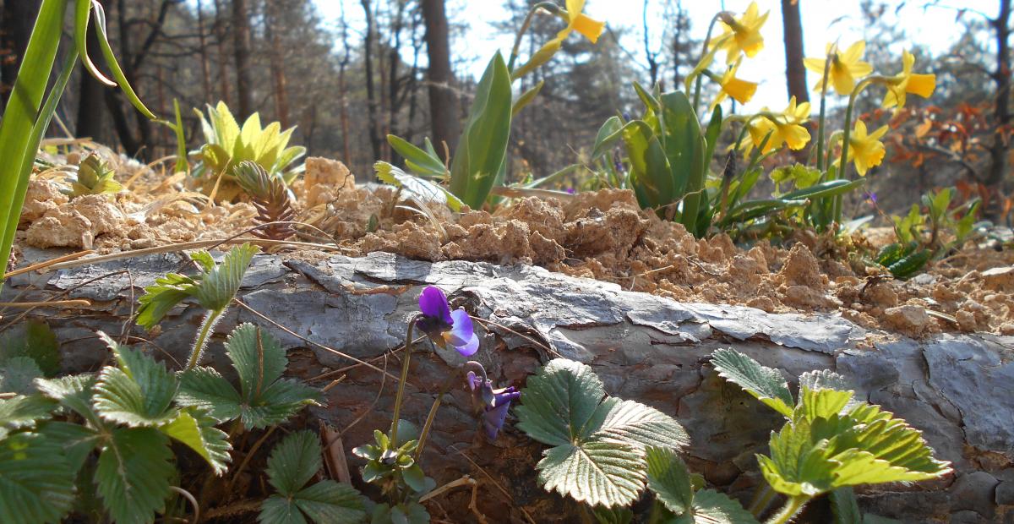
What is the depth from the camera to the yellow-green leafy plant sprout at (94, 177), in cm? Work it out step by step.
Edge pixels: (65, 191), (122, 191)
Physical span across the view ≈ 3.4 cm
Apparent span = 122 - 65 = 57 px
Focal length ≈ 890 px
Depth = focal length * physical span / apparent span = 890 * 3.4 / 57 = 53.1 cm
